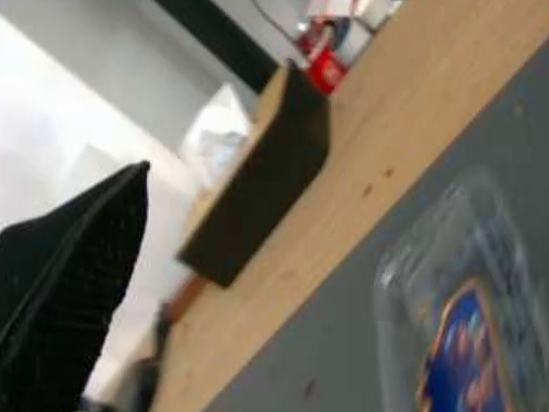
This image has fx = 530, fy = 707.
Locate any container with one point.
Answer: (480, 375)
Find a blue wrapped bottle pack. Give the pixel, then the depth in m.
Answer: I can't spot any blue wrapped bottle pack.
